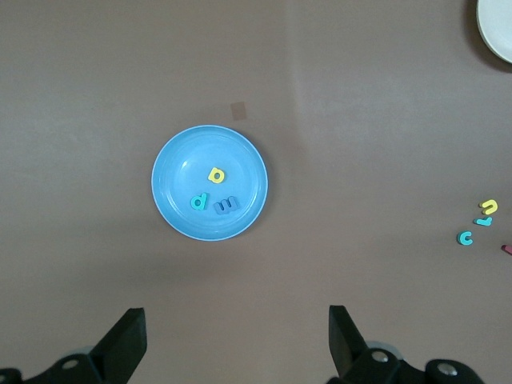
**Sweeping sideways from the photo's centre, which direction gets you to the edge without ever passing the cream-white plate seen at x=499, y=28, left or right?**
Left

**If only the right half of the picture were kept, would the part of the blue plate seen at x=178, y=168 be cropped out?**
Yes

